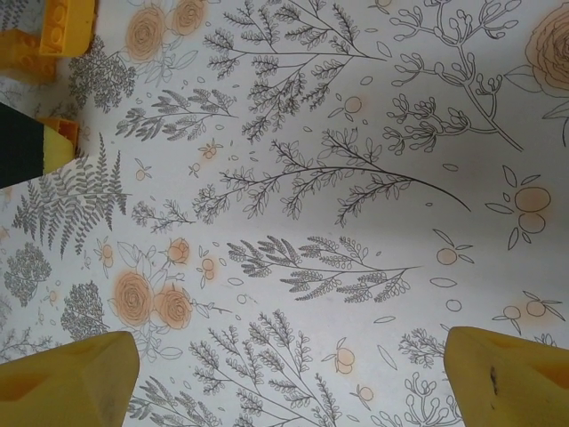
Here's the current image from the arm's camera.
How far does the hand need to go straight ahead to be even with the orange-yellow lego at (22, 64)? about 235mm
how do i move the hand so it points straight at the orange-yellow container at (68, 18), left/right and up/down 164mm left, 95mm up
quick check: the orange-yellow lego at (22, 64) left or right of the tool tip left
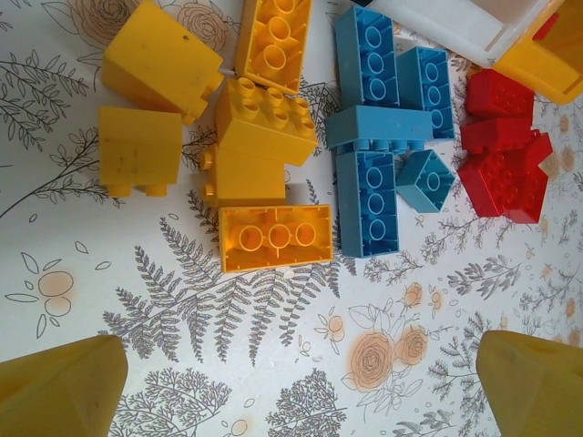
How far does the hand need to go straight ahead to be even with the orange-yellow brick at (261, 123)? about 102mm
how do i move the hand so it points straight at the orange-yellow brick at (261, 123), left/right and up/down 18mm left, 39mm up
quick check: the white container at (478, 29) left or right of the tool tip right
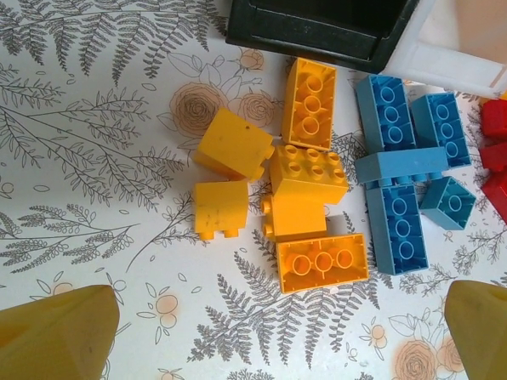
How far does the hand need to go straight ahead to be even with the orange-yellow brick at (316, 263)? about 108mm
how do i move the hand so it points straight at the white container at (473, 33), left/right and up/down 189mm right, 58mm up
quick check: the orange-yellow brick at (316, 263) left or right of the tool tip right
